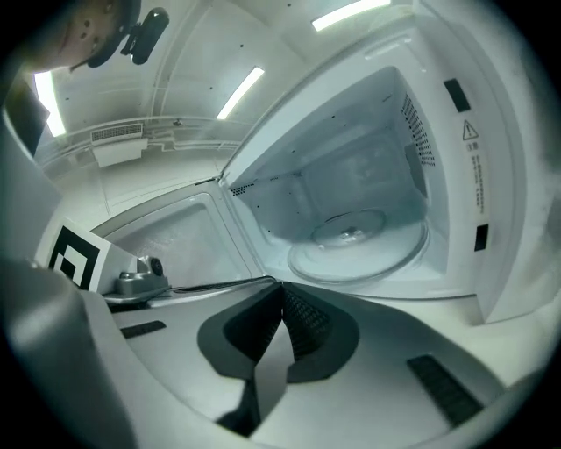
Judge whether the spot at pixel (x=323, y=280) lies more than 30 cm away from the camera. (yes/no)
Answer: no
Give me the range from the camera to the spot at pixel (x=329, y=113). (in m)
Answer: Roughly 0.102 m from the viewpoint.
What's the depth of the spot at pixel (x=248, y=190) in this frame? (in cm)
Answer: Looks like 27.5 cm.
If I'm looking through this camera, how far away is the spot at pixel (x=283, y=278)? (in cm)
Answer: I'd say 23.3 cm.
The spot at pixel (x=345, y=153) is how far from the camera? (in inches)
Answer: 12.2 in, roughly.
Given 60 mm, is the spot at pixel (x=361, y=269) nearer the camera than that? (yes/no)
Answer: no
